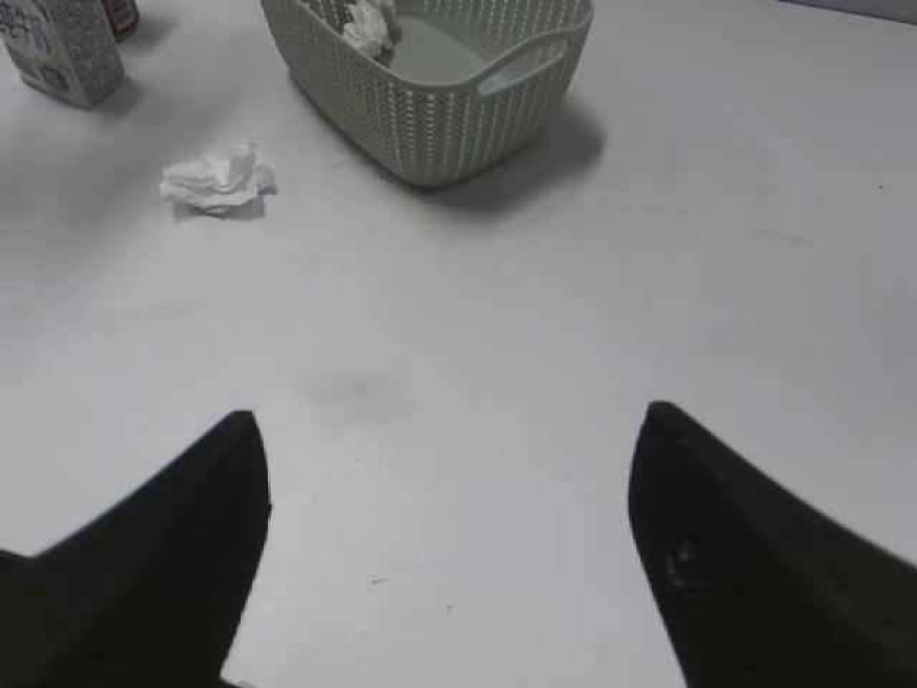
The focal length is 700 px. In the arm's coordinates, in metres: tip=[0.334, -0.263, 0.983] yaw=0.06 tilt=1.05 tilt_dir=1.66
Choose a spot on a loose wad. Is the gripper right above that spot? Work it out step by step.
Loose wad: at (215, 175)
Spot straight below the gripper: (474, 674)
Gap right in the image ≈ -0.146 m
Gap up in the image ≈ 0.273 m
Image right, in the arm's axes = (cos(yaw), sin(yaw)) = (cos(0.06), sin(0.06)) = (0.998, 0.060)
Image up, in the arm's axes = (-sin(yaw), cos(yaw)) = (-0.060, 0.998)
Move = gap right × image right + gap up × image up = -0.146 × (0.998, 0.060) + 0.273 × (-0.060, 0.998) = (-0.162, 0.264) m
Target = tip + move = (0.334, -0.263) + (-0.162, 0.264) = (0.172, 0.001) m
Length of the move = √((-0.162)² + 0.264²) = 0.310 m
Lined up (within 0.02 m)? 0.310 ≥ 0.02, so no
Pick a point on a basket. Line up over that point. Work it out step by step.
Basket: at (429, 123)
Spot straight below the gripper: (474, 674)
Gap right in the image ≈ -0.013 m
Gap up in the image ≈ 0.260 m
Image right, in the arm's axes = (cos(yaw), sin(yaw)) = (cos(0.06), sin(0.06)) = (0.998, 0.060)
Image up, in the arm's axes = (-sin(yaw), cos(yaw)) = (-0.060, 0.998)
Move = gap right × image right + gap up × image up = -0.013 × (0.998, 0.060) + 0.260 × (-0.060, 0.998) = (-0.029, 0.259) m
Target = tip + move = (0.334, -0.263) + (-0.029, 0.259) = (0.305, -0.004) m
Length of the move = √((-0.029)² + 0.259²) = 0.261 m
Already lined up (within 0.02 m)? 0.261 ≥ 0.02, so no
